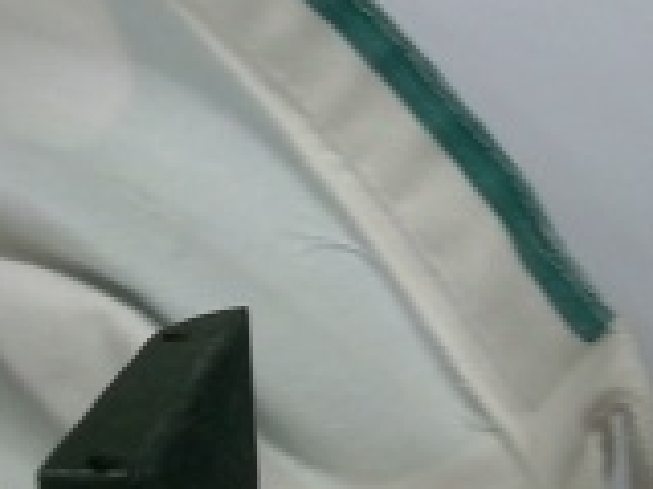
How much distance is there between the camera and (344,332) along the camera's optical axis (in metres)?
0.188

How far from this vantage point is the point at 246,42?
18.1 centimetres

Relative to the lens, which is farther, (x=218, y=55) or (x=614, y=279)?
(x=614, y=279)

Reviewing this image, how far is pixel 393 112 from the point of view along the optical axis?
17.7 centimetres

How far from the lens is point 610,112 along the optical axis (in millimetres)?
271

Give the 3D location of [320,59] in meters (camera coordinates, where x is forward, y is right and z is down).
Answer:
(0.179, -0.001, -0.036)

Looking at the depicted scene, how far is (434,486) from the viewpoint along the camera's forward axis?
0.585 ft

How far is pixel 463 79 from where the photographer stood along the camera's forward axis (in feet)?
0.899

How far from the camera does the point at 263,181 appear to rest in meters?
0.192

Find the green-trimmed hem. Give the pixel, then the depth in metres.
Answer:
(389, 71), 0.175 metres

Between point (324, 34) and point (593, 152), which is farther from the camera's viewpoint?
point (593, 152)

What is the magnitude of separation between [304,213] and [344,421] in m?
0.045

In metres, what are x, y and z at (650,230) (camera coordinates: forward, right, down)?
(0.246, 0.093, -0.004)

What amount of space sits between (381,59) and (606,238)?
4.01 inches

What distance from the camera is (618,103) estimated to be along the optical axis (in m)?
0.274

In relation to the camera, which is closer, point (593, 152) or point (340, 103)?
point (340, 103)

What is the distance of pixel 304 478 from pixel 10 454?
0.209 feet
